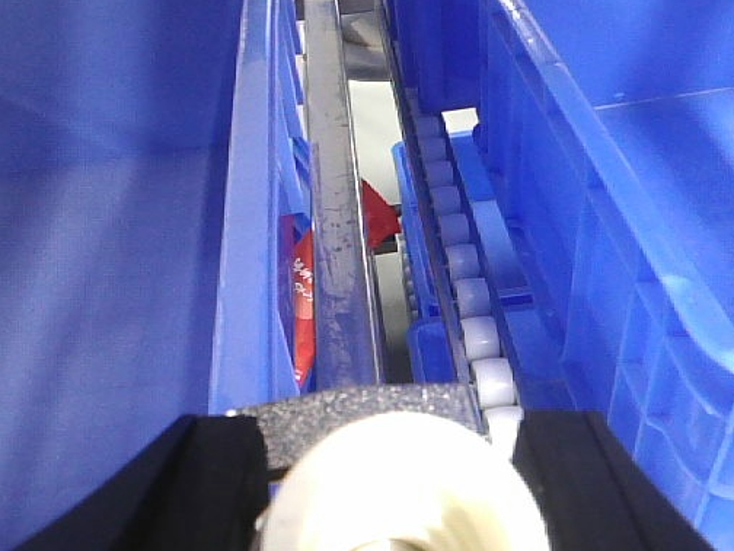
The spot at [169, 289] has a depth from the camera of 48 cm.
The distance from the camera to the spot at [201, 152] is 58 cm.
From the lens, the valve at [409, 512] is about 10 cm away.
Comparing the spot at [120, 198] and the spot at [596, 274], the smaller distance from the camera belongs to the spot at [596, 274].
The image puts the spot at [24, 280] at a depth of 50 cm.
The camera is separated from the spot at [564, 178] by 36 cm.
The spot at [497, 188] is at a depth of 53 cm.
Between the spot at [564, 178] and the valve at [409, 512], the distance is 29 cm.
